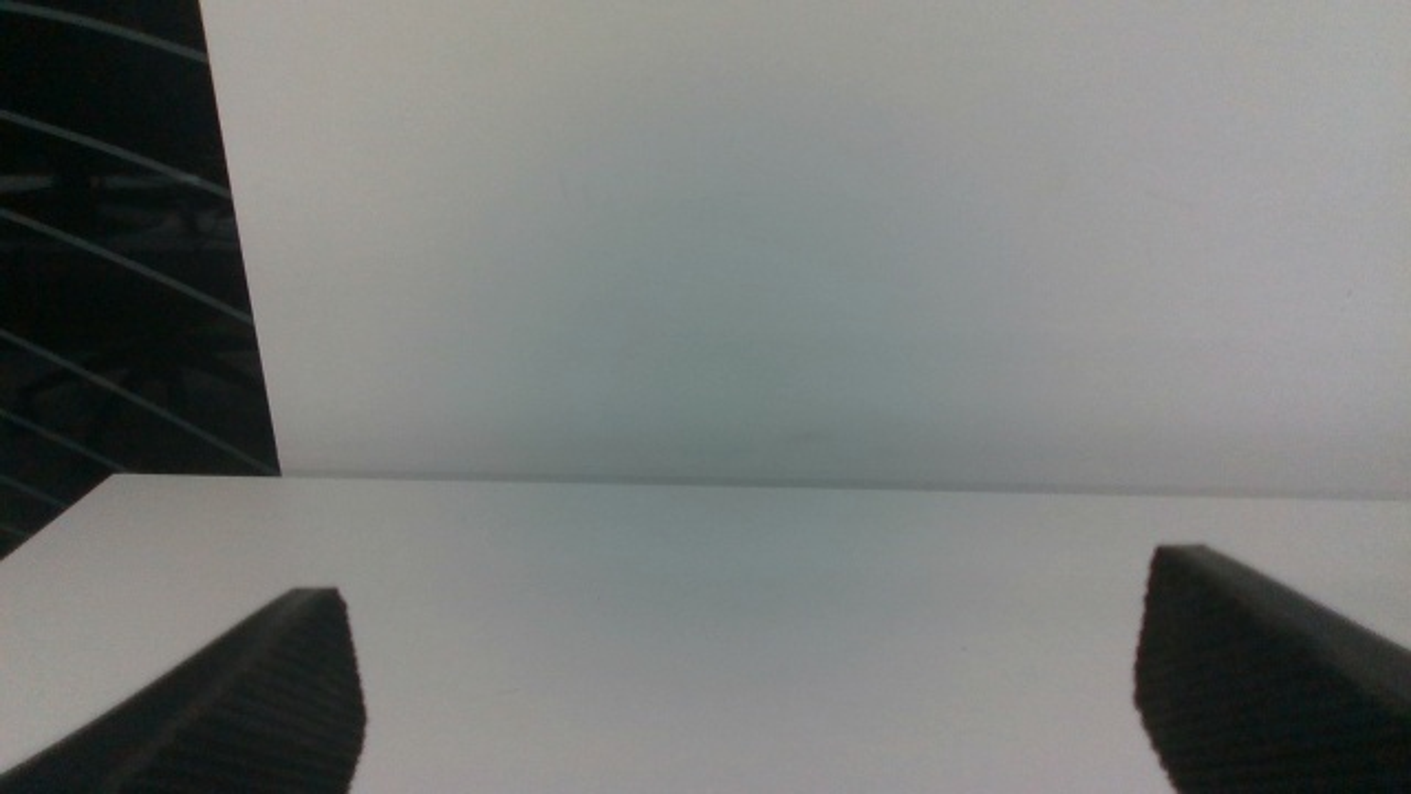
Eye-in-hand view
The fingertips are 21.4 cm off the work surface.
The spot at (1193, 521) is 0.0 cm above the work surface.
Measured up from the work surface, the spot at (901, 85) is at 23.7 cm.
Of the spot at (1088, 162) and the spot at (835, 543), the spot at (835, 543) is lower.
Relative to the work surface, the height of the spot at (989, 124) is 21.6 cm.
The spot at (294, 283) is 11.3 cm above the work surface.
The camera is 28.5 cm above the work surface.
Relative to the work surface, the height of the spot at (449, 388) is 4.5 cm.
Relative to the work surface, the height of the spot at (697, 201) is 16.9 cm.
